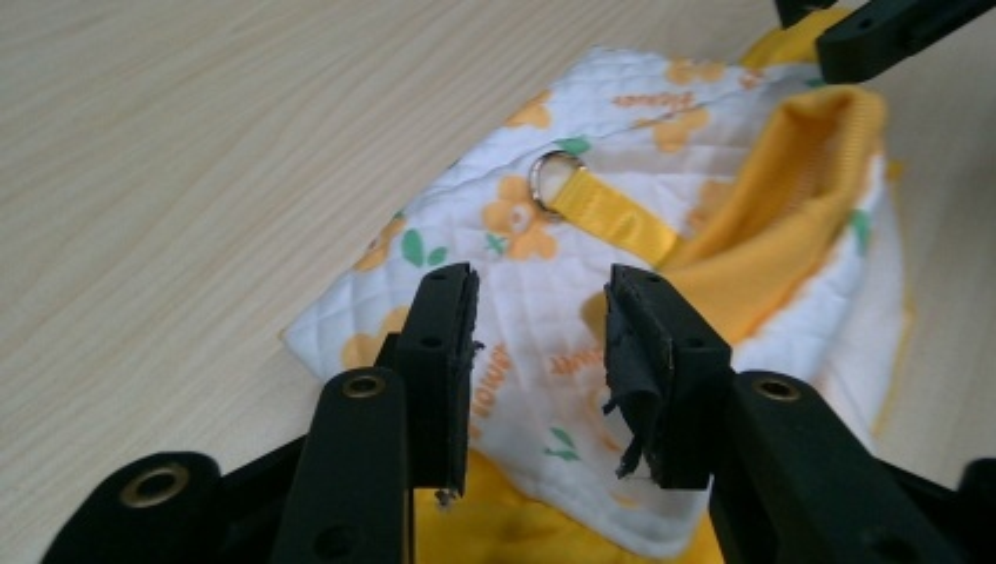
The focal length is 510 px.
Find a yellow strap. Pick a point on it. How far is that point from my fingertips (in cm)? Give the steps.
Where the fingertips would meet: at (541, 316), depth ≈ 11.4 cm
Yellow strap: at (590, 203), depth ≈ 17.6 cm
Ahead = object depth − fingertip depth = 17.6 − 11.4 = 6.2 cm
Right of the fingertips ≈ 2.2 cm
Down from the fingertips ≈ -3.5 cm
Straight-line distance = √(ahead² + right² + down²) = √(6.2² + 2.2² + (-3.5)²) = 7.5 cm
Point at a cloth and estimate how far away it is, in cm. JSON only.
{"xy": [661, 139], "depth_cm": 18.2}
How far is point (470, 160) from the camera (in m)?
0.184
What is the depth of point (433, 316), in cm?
8.6
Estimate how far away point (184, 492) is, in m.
0.057
